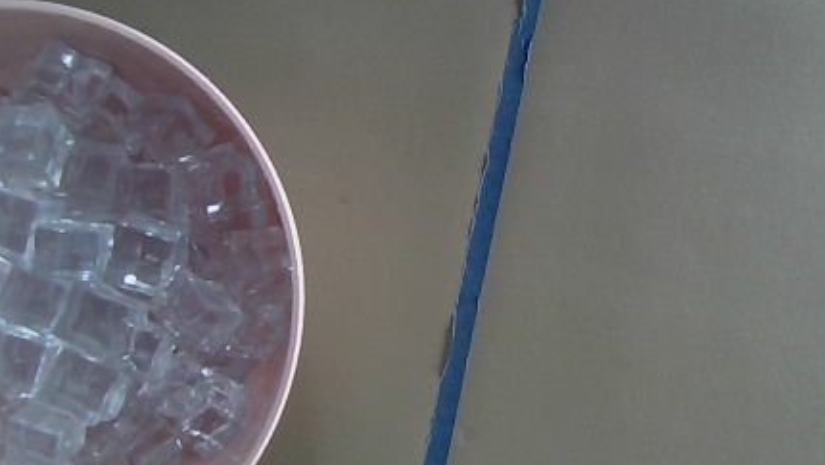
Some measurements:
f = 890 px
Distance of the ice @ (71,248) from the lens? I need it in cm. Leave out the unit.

33.0

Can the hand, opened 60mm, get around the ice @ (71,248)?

yes

